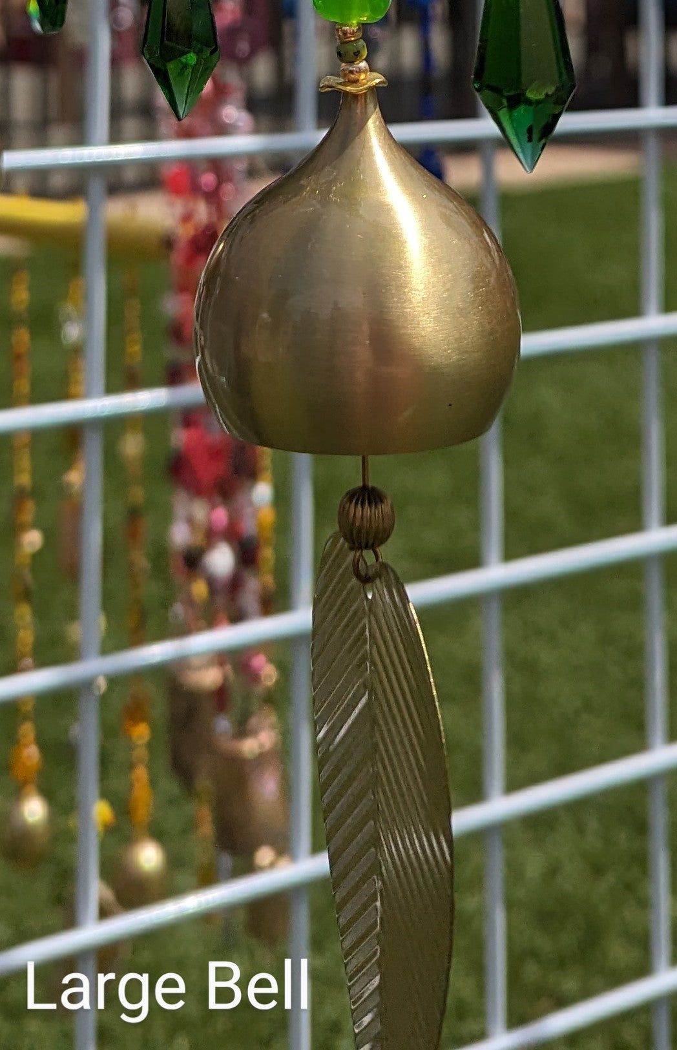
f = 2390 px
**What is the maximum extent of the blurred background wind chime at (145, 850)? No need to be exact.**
20 cm

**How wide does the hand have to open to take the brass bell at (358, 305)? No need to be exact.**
5 cm

